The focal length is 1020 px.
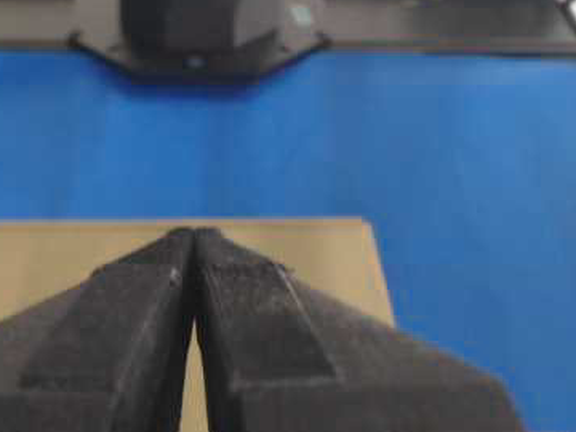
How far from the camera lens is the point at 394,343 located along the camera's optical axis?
0.360ft

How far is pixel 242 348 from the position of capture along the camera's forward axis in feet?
0.325

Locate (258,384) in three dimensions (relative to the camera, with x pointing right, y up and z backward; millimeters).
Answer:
(-3, -15, -88)

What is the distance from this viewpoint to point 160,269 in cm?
13.0

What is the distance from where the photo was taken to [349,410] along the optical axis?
90 mm

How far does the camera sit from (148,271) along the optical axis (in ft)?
0.427

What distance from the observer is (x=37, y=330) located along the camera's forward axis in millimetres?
114

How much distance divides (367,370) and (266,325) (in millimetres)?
15

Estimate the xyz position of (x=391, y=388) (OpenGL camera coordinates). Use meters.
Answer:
(0.009, -0.016, -0.093)

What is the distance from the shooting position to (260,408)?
0.086 m

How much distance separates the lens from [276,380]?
9.0 cm
